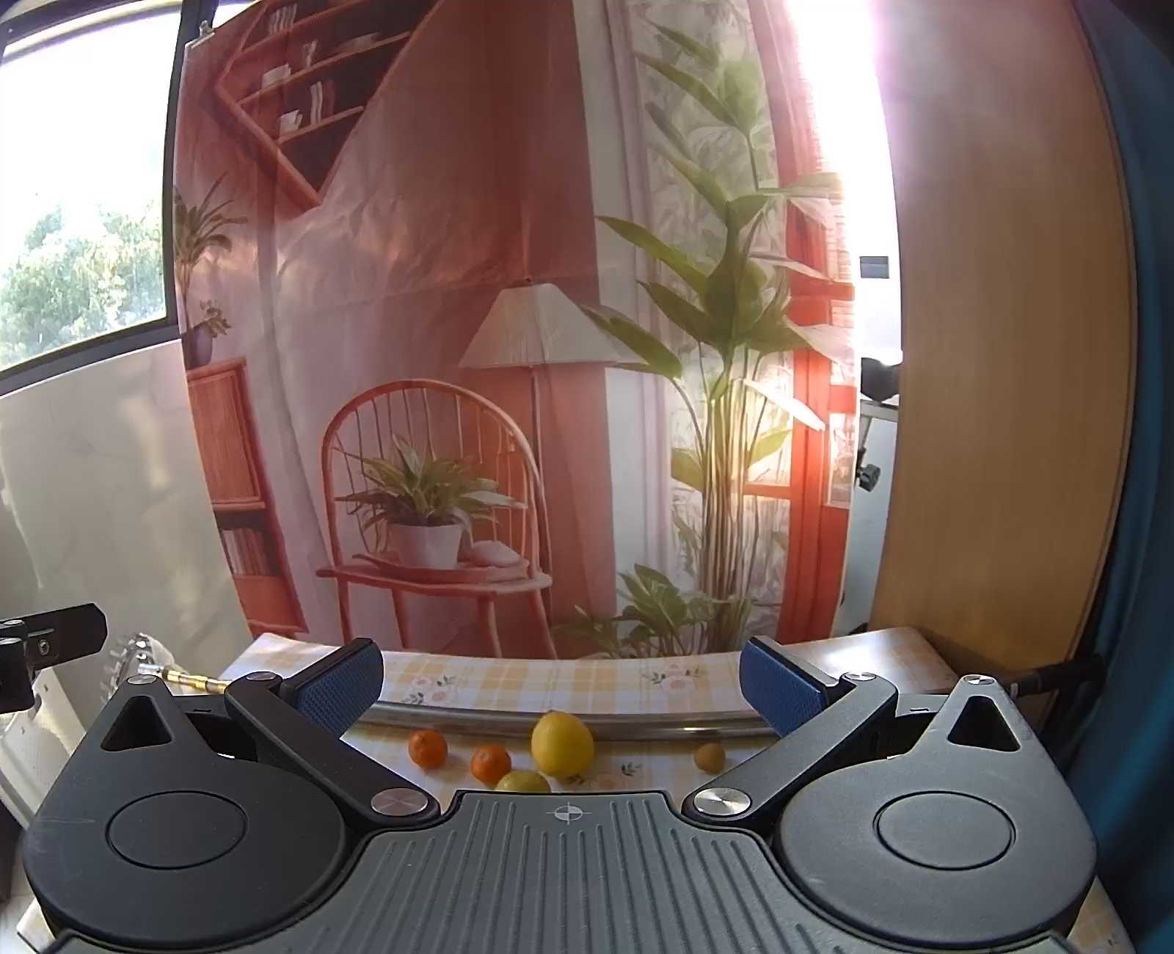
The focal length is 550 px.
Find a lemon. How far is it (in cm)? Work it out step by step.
Location: (560, 740)
Endpoints: (530, 744), (593, 744)
Apparent span = 593 − 530 = 63 px
Actual span ≈ 5.5 cm
Distance from the camera = focal length × actual span / apparent span = 550 × 5.5 / 63 = 48.0 cm
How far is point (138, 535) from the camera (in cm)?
107.3
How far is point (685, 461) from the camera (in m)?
0.809
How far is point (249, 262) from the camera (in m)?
0.796
